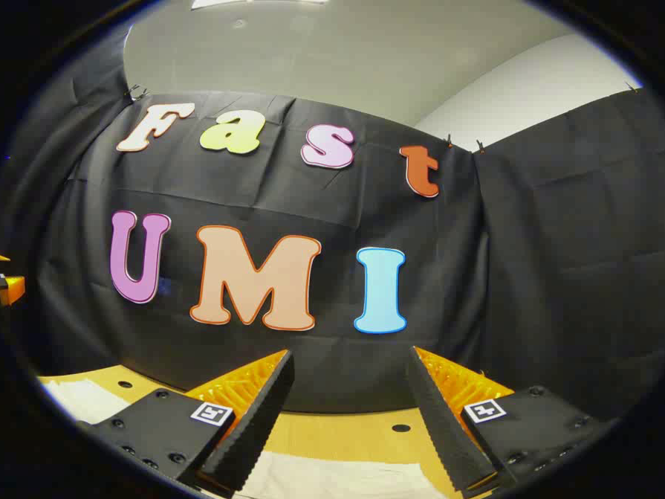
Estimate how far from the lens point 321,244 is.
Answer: Roughly 66.3 cm
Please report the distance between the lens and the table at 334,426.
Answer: Roughly 51.2 cm
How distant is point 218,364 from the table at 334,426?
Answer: Roughly 39.2 cm
